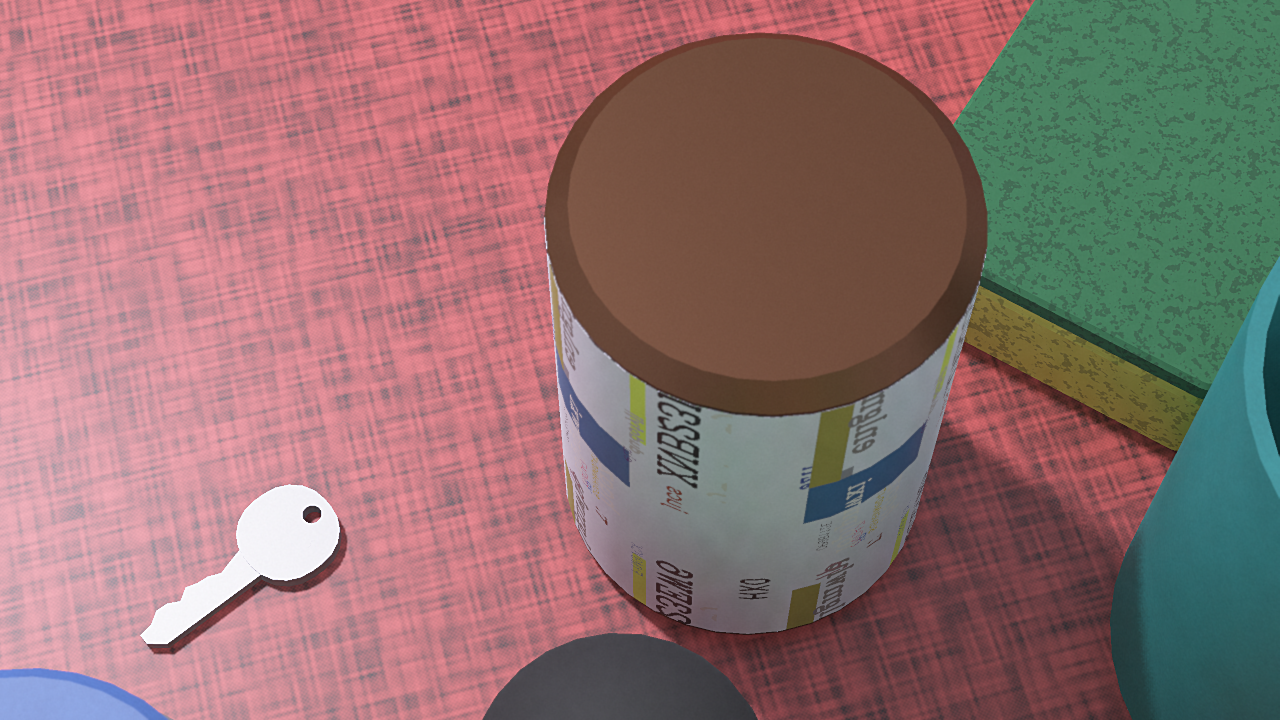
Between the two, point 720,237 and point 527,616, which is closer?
point 720,237

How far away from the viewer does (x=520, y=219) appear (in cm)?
49.0

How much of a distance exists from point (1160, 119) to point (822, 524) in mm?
131

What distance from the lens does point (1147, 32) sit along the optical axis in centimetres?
47.4

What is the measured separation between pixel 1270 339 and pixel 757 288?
0.330 ft

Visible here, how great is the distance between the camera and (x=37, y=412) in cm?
46.9

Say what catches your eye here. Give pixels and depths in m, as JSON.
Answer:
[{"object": "can", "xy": [757, 323], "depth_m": 0.353}]

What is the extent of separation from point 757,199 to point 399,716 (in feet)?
0.458

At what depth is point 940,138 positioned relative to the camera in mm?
369

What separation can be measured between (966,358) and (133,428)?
17.9 cm

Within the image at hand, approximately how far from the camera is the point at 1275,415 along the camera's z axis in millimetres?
438

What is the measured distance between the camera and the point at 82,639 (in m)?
0.446

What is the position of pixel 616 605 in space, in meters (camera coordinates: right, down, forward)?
(-0.005, 0.050, 0.448)

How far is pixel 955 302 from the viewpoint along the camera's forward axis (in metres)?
0.357

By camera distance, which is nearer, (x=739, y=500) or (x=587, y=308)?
(x=587, y=308)

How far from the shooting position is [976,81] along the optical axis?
0.507 metres

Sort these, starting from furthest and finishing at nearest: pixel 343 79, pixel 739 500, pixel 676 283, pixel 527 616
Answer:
1. pixel 343 79
2. pixel 527 616
3. pixel 739 500
4. pixel 676 283

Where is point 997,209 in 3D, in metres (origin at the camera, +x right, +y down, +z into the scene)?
(0.074, -0.031, 0.454)
